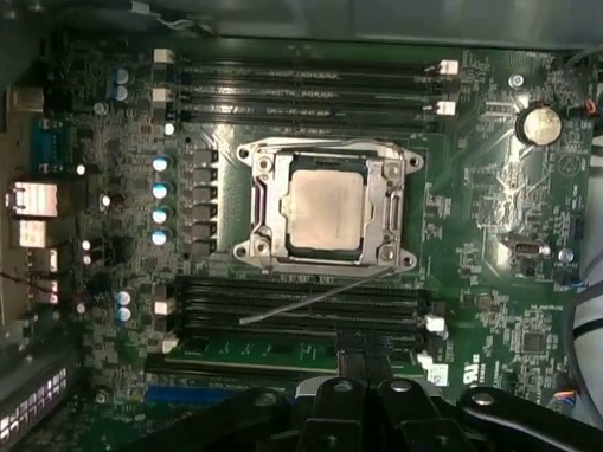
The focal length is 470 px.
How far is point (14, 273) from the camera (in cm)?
24.7
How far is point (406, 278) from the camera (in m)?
0.268
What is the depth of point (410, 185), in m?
0.263
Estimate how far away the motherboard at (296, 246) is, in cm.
25.5
